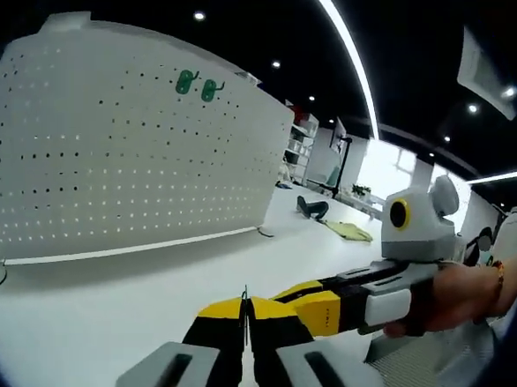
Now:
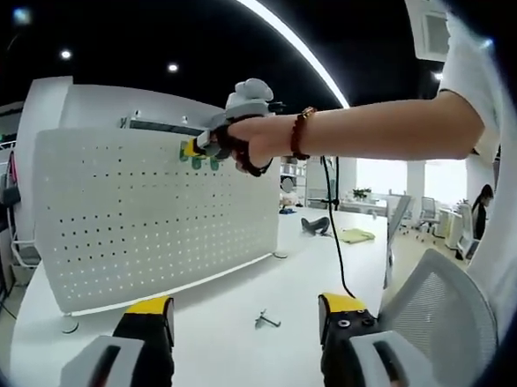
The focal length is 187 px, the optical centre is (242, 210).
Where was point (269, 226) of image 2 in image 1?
[261, 194]
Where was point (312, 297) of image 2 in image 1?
hidden
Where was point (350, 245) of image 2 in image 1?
[345, 241]
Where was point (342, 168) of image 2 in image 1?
[349, 158]
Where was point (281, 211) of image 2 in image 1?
[277, 184]
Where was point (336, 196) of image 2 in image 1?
[337, 184]
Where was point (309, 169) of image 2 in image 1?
[314, 151]
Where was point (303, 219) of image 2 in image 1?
[299, 198]
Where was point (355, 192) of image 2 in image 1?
[354, 187]
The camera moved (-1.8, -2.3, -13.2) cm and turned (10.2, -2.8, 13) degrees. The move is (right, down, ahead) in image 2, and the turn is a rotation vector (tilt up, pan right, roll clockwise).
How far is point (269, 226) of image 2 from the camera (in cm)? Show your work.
In image 1: (261, 194)
Lens distortion: small
Without the rotation = (261, 194) rotated by (-10.2, 2.8, -13) degrees = (270, 222)
Disparity in y = 222 - 226 = -4 px, too small to triangulate
Depth ≈ 65.1 cm
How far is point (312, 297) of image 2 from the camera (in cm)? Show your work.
In image 1: hidden, so can't triangulate
Depth ≈ 39.3 cm
